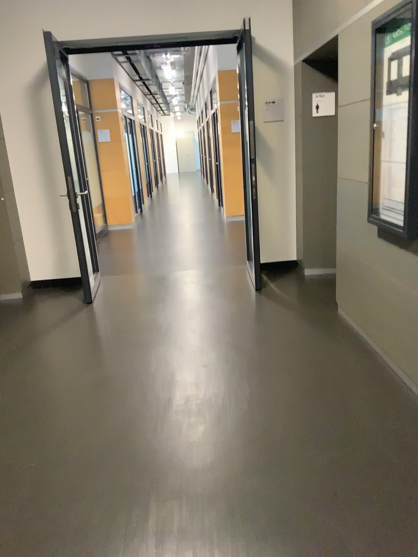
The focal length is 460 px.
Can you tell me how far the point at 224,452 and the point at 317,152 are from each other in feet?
10.8

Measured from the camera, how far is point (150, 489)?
199 cm

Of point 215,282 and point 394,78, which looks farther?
point 215,282

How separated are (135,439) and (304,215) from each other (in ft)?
10.4

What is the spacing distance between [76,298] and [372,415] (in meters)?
3.23

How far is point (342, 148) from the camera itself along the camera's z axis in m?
3.30

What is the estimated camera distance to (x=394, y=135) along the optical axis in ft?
8.03

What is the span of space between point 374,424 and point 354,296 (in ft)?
3.89

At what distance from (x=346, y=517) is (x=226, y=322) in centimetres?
213

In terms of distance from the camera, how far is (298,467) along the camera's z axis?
2.07 metres

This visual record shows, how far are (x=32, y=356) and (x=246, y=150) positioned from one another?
2.49 meters

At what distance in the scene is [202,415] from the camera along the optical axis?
8.25 ft

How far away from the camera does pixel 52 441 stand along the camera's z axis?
2.37 m

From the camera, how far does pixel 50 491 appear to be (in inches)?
79.5

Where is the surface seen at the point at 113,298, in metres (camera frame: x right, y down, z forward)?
(-0.96, 0.21, 4.61)

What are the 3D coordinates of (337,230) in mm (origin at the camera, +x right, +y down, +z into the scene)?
(1014, -367, 3680)

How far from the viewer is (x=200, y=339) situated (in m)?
3.50

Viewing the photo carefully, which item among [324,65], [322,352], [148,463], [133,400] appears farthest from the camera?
[324,65]

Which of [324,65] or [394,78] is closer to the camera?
[394,78]

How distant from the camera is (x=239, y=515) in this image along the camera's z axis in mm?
1823

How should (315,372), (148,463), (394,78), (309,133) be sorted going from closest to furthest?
(148,463)
(394,78)
(315,372)
(309,133)

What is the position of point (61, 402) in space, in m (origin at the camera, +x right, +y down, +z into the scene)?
(-0.88, 0.74, 2.73)

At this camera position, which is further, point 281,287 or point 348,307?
point 281,287
